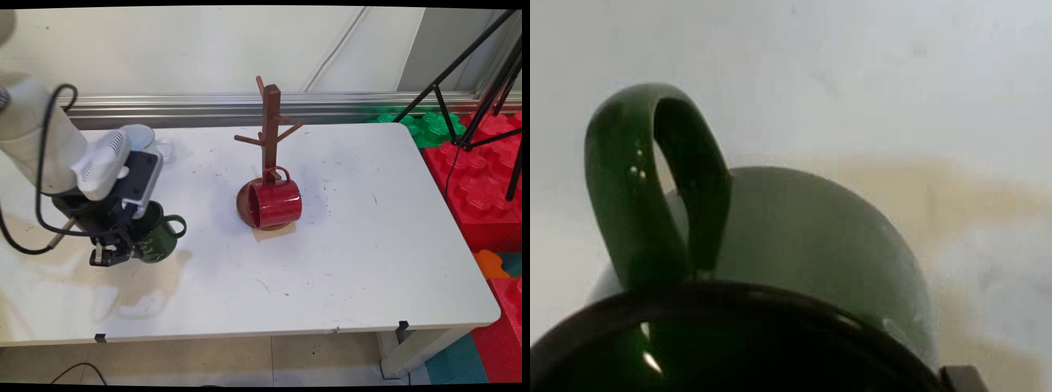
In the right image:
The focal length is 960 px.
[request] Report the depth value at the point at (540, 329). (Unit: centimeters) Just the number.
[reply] 34.0
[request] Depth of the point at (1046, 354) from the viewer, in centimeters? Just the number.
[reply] 32.9
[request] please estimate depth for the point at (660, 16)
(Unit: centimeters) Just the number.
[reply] 32.6
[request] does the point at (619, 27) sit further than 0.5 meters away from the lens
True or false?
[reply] false
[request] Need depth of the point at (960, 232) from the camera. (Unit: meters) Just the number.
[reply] 0.327
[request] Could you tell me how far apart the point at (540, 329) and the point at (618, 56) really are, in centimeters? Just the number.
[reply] 10.1
